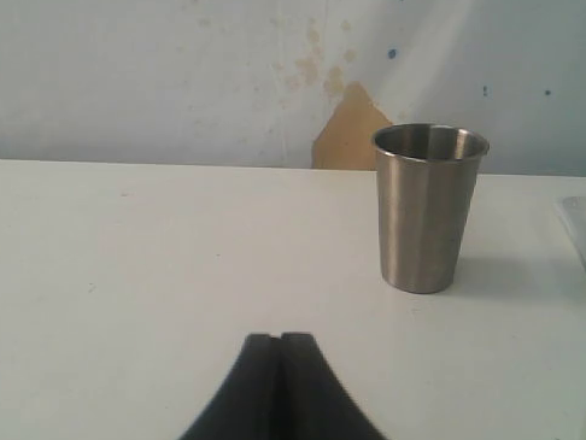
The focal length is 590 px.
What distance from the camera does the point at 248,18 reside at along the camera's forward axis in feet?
2.231

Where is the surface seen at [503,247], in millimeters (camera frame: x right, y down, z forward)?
(192, 25, 554)

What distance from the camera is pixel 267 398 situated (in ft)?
0.295

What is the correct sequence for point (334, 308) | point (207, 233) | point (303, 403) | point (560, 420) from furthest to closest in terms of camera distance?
point (207, 233) → point (334, 308) → point (560, 420) → point (303, 403)

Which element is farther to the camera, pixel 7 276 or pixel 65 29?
pixel 65 29

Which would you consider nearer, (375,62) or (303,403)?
(303,403)

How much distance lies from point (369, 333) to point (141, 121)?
0.442 metres

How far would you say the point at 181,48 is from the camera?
69.8cm

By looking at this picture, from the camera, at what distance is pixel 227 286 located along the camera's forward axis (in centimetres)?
48.7

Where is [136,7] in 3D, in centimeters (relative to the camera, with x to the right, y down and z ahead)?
(-18.0, -24.5, 67.8)

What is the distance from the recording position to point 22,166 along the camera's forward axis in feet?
2.324

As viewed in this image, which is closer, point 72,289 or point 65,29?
point 72,289

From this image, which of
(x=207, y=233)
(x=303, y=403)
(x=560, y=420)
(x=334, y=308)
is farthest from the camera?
(x=207, y=233)

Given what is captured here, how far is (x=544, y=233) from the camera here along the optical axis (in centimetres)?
58.1

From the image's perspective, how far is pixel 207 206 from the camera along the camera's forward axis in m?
0.621

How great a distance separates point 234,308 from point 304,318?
0.181 ft

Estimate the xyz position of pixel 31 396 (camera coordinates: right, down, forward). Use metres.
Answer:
(-0.164, 0.111, 0.372)

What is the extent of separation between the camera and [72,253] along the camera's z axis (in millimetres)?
529

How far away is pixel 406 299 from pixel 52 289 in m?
0.285

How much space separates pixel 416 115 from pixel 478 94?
7.3cm

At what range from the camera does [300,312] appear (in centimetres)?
45.6

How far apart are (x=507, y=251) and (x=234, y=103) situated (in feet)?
1.188

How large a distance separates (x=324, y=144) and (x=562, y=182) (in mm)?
276
